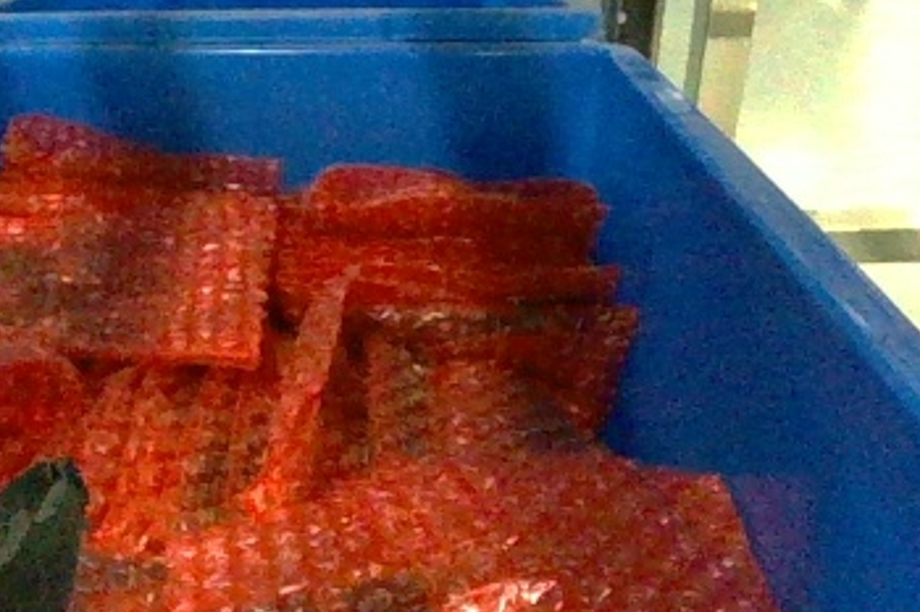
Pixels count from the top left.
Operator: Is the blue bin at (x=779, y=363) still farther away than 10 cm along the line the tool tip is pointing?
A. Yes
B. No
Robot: A
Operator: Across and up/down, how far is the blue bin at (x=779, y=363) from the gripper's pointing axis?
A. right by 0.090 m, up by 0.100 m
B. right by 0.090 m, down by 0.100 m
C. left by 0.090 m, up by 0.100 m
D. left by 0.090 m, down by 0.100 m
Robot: B
